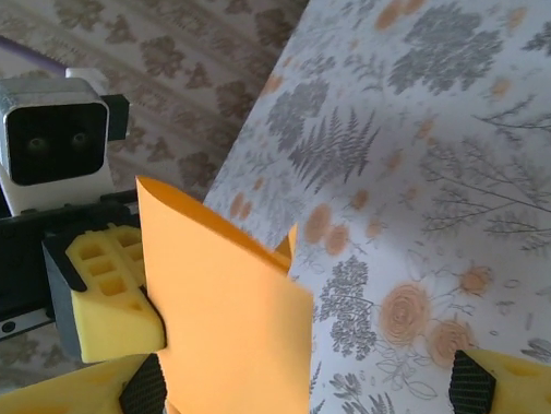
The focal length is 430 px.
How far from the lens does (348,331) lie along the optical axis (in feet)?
1.010

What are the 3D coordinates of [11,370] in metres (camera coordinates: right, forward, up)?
(-0.465, 0.775, -0.289)

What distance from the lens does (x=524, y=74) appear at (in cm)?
26.3

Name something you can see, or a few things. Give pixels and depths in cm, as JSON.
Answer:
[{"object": "paper", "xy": [235, 330], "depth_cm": 13.1}]

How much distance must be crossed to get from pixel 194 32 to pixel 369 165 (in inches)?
18.76

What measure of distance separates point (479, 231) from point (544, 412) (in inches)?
7.99

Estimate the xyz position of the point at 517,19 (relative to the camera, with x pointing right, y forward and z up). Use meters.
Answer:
(0.170, 0.286, 0.132)

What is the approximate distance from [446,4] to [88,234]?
0.345 m

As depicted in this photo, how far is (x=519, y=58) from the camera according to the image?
271 mm

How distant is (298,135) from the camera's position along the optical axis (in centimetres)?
51.6

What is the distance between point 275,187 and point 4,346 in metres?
0.593

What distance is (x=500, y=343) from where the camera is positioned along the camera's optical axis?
0.209 m

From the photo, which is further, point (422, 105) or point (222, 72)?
point (222, 72)

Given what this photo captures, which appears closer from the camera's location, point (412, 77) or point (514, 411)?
point (514, 411)

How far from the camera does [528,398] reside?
0.214 ft

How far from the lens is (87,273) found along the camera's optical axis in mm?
187

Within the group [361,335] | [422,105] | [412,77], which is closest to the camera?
[361,335]

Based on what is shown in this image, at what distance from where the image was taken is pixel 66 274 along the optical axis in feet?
0.601
